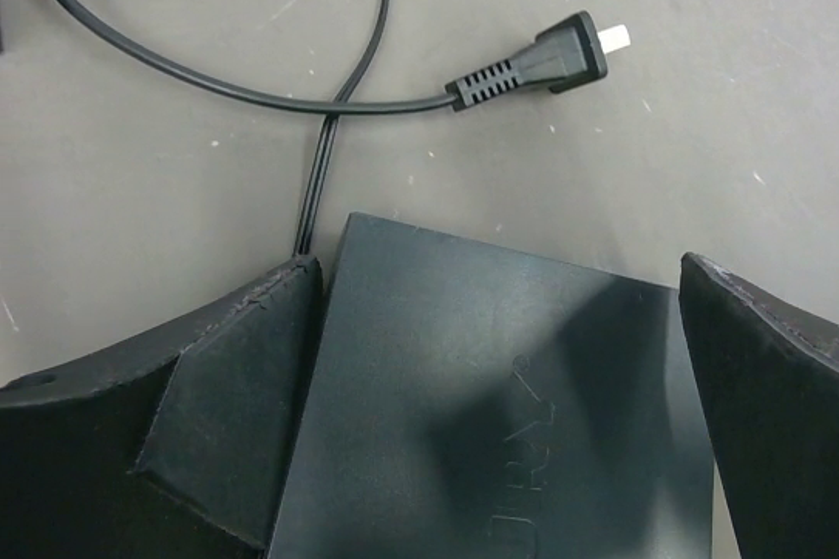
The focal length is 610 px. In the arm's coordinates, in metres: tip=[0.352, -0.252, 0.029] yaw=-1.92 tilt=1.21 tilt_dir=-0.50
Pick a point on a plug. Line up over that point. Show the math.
Plug: pixel (563, 60)
Going straight down, the gripper lands at: (501, 271)
Error right in the picture ≈ 0.016 m
Error up in the picture ≈ 0.059 m
Picture right, in the arm's axes = (cos(yaw), sin(yaw)) = (cos(-1.92), sin(-1.92)) = (-0.342, -0.940)
Picture up, in the arm's axes = (-sin(yaw), cos(yaw)) = (0.940, -0.342)
Move = error right × picture right + error up × picture up = 0.016 × (-0.342, -0.940) + 0.059 × (0.940, -0.342) = (0.050, -0.035) m
Goal = tip + move = (0.352, -0.252) + (0.050, -0.035) = (0.402, -0.287) m
Distance to move = √(0.050² + (-0.035)²) = 0.061 m
Lined up to begin with (within 0.02 m)? 0.061 ≥ 0.02, so no
